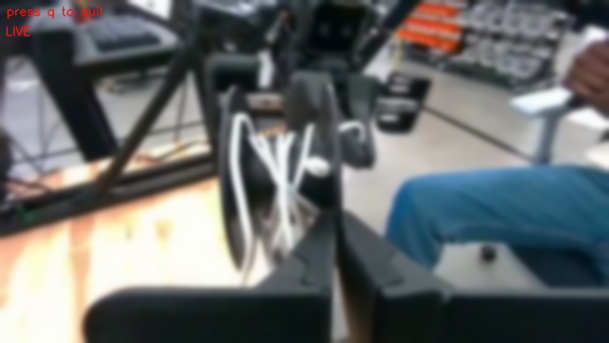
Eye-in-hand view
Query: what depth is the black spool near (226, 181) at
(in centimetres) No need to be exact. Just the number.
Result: 12
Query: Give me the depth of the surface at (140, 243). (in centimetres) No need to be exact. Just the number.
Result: 47
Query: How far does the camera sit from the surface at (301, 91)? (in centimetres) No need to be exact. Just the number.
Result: 22
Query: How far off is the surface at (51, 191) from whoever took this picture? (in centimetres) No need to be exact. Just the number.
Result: 54
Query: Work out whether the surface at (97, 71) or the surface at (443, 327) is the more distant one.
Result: surface at (97, 71)
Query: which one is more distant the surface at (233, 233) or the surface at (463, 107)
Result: surface at (463, 107)
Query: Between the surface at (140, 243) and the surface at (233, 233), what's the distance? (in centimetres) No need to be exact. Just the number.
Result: 42
